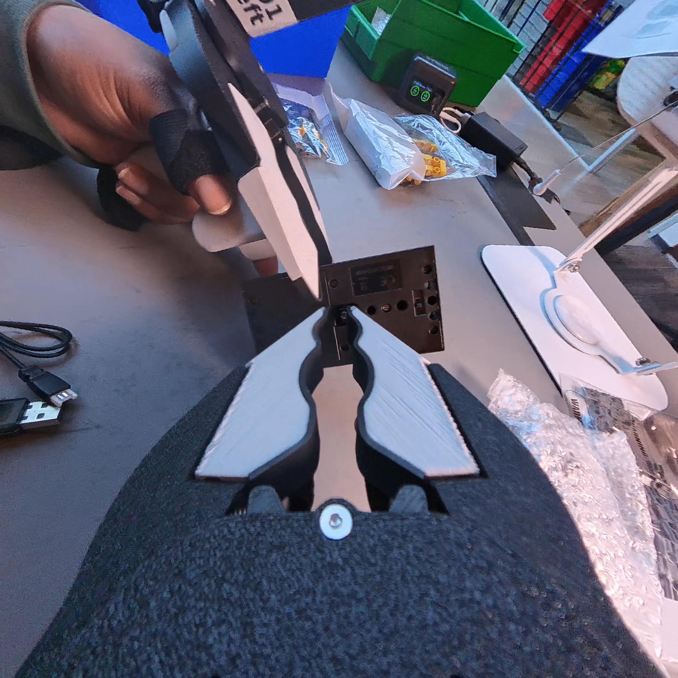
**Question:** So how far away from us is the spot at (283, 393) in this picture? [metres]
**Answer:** 0.084 m.

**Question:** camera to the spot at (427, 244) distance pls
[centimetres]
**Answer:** 30.8 cm.

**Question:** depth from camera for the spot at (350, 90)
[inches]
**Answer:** 16.6 in.

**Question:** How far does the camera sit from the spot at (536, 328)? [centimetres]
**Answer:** 29.5 cm.

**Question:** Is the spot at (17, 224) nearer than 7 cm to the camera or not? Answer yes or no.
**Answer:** No.

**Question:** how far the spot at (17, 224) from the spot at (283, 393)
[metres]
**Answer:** 0.221 m.

